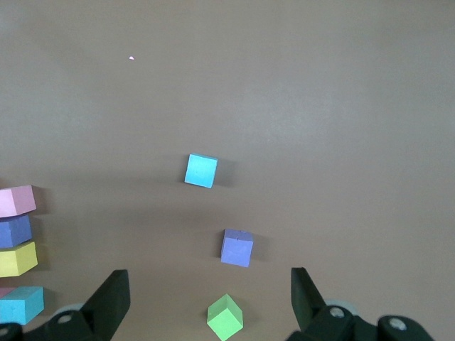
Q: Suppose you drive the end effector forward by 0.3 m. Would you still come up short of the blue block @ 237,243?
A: yes
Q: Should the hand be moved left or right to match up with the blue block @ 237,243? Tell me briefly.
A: It's right for the blue block @ 237,243.
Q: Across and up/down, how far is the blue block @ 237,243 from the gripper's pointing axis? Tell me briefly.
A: Shift 0.033 m right and 0.144 m down.
